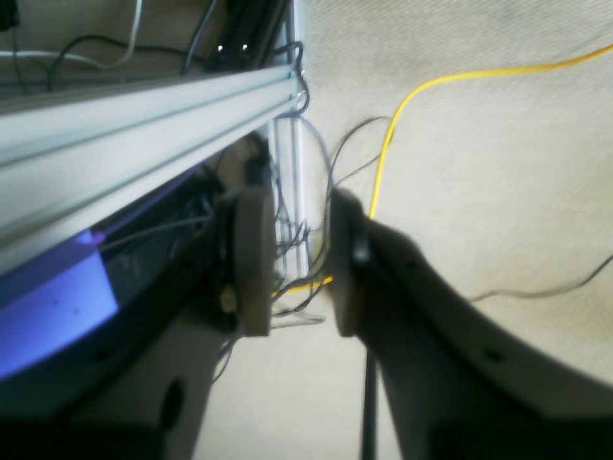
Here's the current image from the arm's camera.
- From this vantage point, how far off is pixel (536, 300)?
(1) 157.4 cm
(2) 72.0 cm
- 2
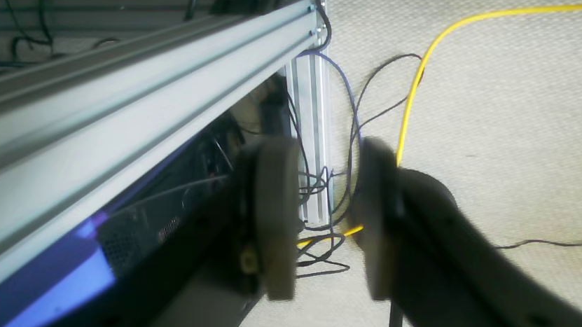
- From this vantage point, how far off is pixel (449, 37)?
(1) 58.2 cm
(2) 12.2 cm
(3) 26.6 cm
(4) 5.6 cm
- 1
